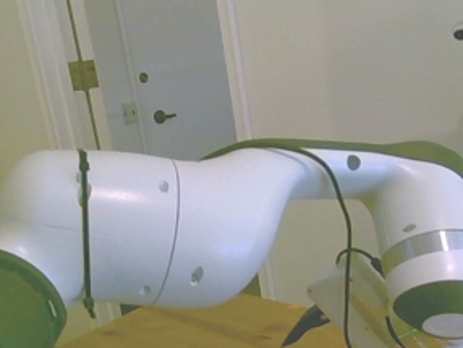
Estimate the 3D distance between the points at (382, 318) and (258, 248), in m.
0.29
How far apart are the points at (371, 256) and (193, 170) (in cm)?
28.8
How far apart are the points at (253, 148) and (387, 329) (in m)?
0.28
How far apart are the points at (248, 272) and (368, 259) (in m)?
0.26
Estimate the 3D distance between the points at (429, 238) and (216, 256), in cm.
20.7
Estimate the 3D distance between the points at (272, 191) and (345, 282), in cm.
24.4
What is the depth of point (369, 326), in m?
0.70
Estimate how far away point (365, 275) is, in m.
0.68
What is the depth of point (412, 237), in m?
0.55
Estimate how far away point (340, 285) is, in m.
0.69
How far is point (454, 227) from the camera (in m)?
0.55
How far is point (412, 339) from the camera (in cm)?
65.4
